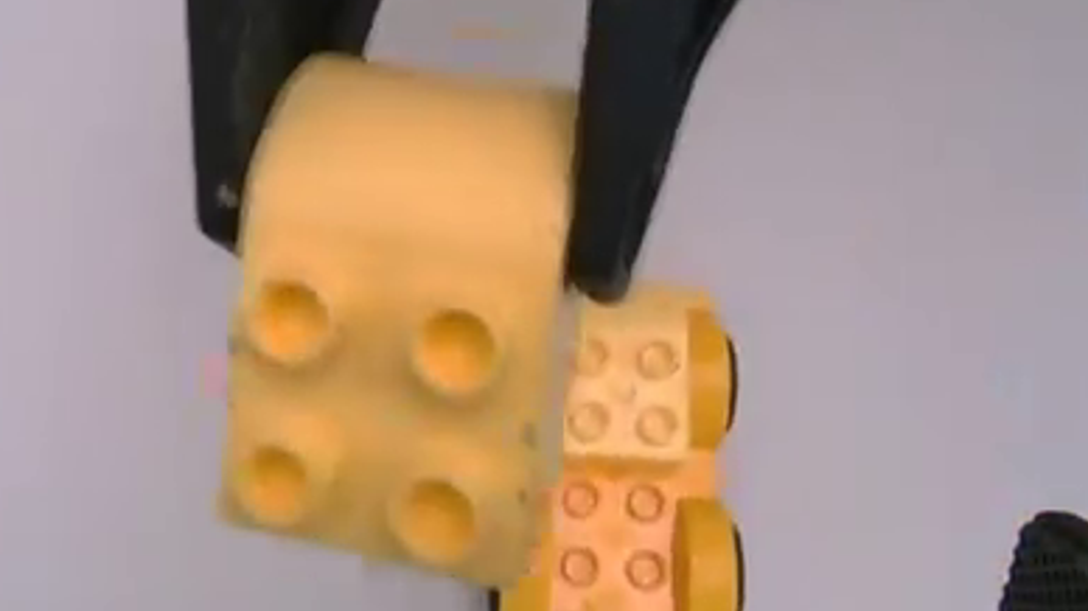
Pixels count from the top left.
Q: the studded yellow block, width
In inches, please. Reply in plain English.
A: 1.2 in
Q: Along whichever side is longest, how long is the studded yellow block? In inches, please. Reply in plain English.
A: Roughly 1.9 in.
